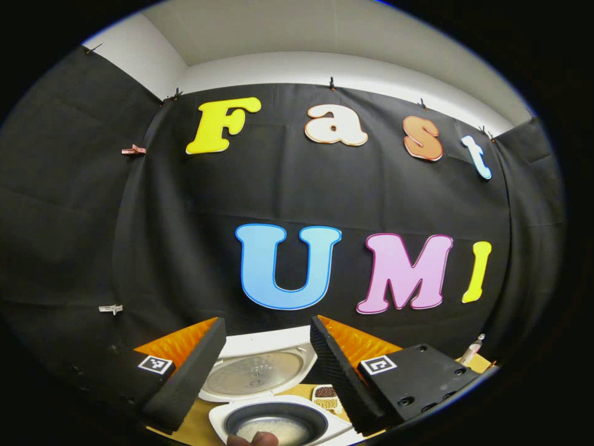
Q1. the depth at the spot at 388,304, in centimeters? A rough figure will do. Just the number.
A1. 56

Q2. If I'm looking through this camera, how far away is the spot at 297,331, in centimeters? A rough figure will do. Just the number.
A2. 27

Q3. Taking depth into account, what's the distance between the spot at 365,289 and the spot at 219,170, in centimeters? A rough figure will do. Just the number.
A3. 66

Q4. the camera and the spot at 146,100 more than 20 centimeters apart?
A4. yes

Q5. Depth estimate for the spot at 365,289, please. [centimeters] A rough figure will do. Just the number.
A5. 57

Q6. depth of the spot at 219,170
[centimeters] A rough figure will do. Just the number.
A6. 63

